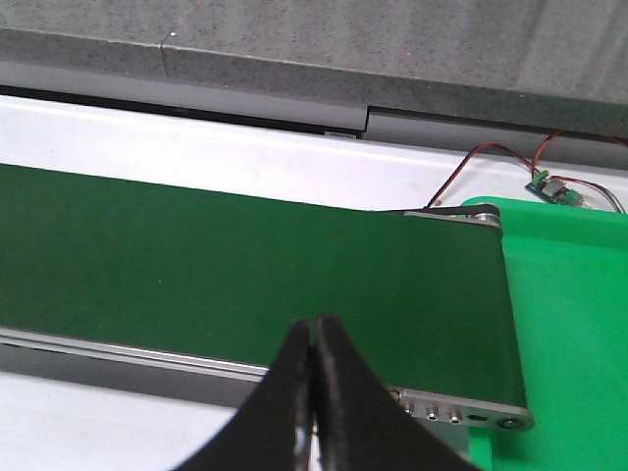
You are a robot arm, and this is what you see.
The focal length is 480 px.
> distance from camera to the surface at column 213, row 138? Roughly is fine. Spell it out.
fifty-six centimetres
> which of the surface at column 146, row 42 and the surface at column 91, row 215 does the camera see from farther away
the surface at column 146, row 42
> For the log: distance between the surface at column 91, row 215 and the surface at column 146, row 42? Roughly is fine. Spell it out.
twenty-three centimetres
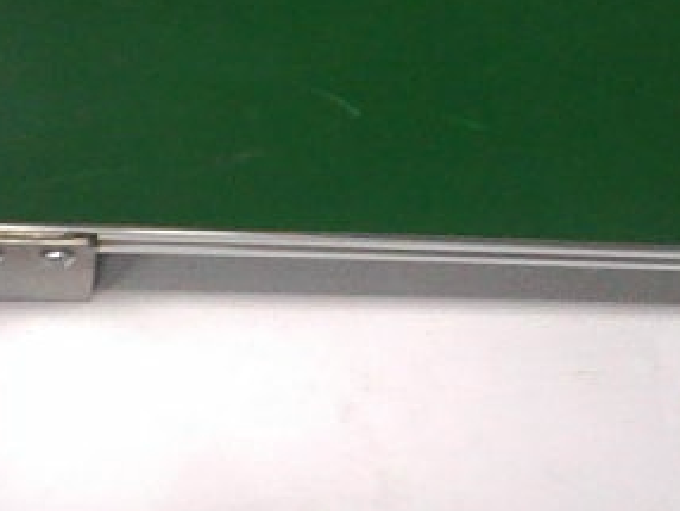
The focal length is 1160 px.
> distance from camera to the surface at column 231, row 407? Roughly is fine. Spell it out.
thirty-two centimetres
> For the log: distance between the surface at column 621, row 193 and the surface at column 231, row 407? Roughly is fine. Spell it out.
twelve centimetres
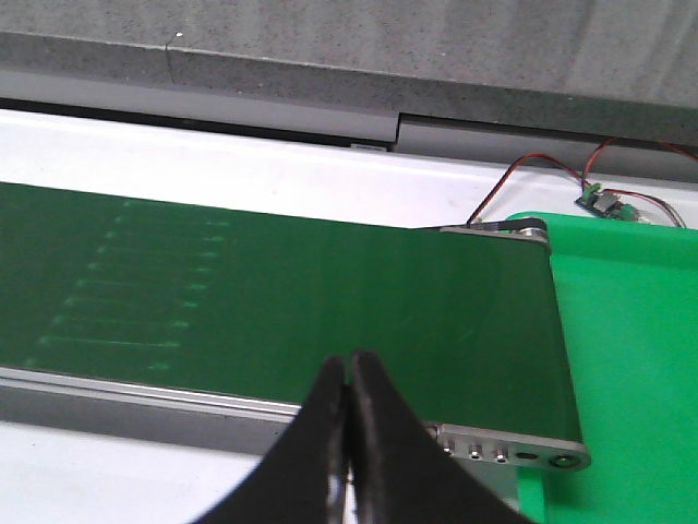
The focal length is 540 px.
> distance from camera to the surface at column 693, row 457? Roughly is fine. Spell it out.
thirty-five centimetres
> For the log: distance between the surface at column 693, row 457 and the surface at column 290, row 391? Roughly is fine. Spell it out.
twenty-seven centimetres
